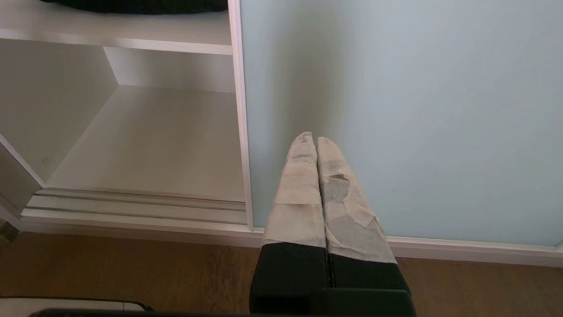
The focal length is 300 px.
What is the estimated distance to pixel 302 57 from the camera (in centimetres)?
43.0

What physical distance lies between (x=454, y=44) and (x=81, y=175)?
3.359 feet

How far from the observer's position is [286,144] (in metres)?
0.57

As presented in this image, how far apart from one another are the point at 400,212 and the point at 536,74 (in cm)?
39.3

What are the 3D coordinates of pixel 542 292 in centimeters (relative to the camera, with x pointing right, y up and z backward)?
(73.0, -37.4, -80.8)

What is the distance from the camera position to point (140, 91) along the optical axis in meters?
1.20

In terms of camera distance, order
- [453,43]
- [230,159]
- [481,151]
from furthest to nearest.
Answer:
[230,159] > [481,151] > [453,43]

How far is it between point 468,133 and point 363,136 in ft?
0.60

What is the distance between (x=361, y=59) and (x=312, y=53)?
0.07m

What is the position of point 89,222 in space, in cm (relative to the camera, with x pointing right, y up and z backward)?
(-54.4, -18.2, -84.2)

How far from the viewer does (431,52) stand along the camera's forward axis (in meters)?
0.41

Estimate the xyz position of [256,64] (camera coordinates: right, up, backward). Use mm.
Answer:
(-36, 139, -443)

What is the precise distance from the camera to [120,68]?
115.9 cm

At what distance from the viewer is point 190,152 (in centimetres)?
100.6

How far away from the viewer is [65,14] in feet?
1.79

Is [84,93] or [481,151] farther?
[84,93]

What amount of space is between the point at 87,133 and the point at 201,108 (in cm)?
39.5

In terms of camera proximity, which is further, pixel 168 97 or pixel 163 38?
pixel 168 97

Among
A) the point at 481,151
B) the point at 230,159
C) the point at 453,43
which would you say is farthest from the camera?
the point at 230,159

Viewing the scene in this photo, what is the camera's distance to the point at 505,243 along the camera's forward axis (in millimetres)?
796

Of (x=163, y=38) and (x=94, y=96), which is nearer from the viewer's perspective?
(x=163, y=38)

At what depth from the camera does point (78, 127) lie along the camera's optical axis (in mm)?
1008

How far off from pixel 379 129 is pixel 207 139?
0.68 meters
